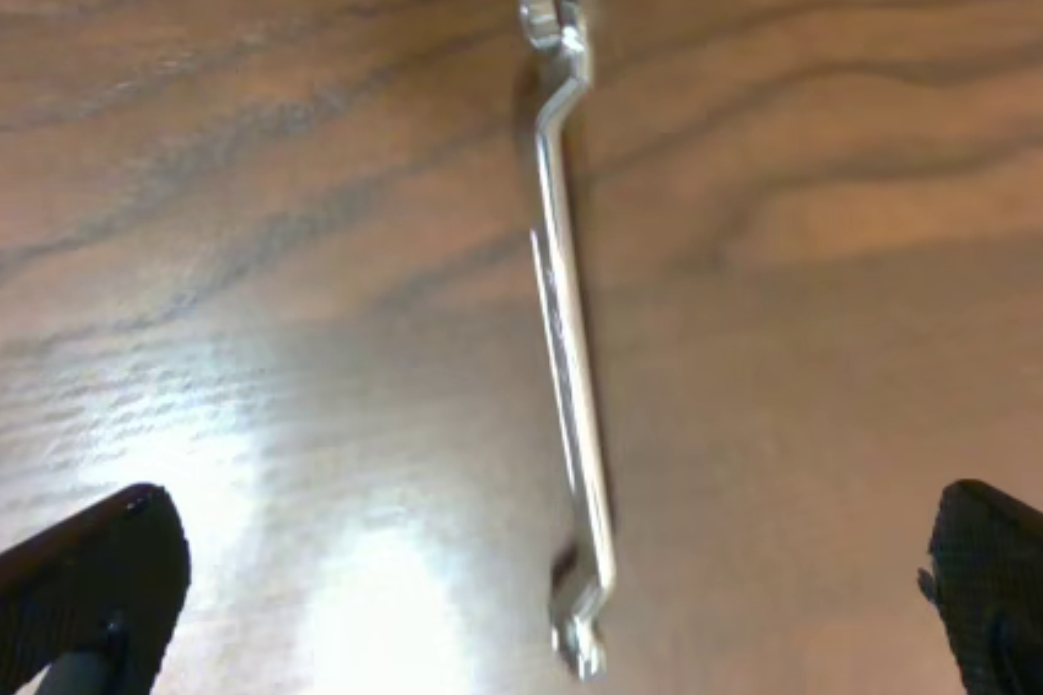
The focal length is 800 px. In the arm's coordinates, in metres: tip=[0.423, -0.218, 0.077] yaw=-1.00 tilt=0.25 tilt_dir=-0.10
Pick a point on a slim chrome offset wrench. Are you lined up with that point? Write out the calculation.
Slim chrome offset wrench: at (553, 6)
Going straight down, the gripper lands at: (483, 328)
Gap right in the picture ≈ 0.014 m
Gap up in the picture ≈ 0.068 m
Picture right, in the arm's axes = (cos(yaw), sin(yaw)) = (cos(-1.00), sin(-1.00)) = (0.540, -0.841)
Picture up, in the arm's axes = (-sin(yaw), cos(yaw)) = (0.841, 0.540)
Move = gap right * picture right + gap up * picture up = 0.014 * (0.540, -0.841) + 0.068 * (0.841, 0.540) = (0.065, 0.025) m
Target = tip + move = (0.423, -0.218) + (0.065, 0.025) = (0.488, -0.193) m
Distance to move = sqrt(0.065^2 + 0.025^2) = 0.070 m
Lined up (within 0.02 m)? 0.070 >= 0.02, so no
